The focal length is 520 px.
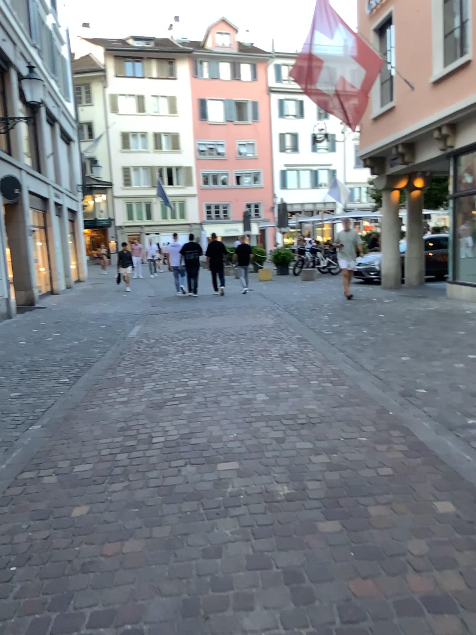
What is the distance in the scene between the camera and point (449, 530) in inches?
90.1

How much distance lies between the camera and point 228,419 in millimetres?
3896

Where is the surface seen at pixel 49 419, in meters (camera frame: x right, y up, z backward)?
(-1.50, -0.87, -4.21)

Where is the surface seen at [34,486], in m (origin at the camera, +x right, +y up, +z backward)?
(-1.16, -1.01, -3.02)

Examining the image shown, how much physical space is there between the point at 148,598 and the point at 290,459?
1.36 meters

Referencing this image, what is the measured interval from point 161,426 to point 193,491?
1.10 metres

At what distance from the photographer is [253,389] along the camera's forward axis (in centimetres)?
461

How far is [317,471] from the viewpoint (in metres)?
2.95

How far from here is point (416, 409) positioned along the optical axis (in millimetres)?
3885

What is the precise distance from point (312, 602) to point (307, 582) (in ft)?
0.38

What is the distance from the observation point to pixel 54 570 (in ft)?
7.09

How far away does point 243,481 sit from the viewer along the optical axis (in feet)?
9.43

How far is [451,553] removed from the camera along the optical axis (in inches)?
83.7

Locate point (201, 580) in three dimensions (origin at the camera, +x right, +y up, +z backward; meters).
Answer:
(-0.14, -1.05, -2.04)

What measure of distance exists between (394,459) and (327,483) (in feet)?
1.69

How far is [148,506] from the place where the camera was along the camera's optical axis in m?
2.66
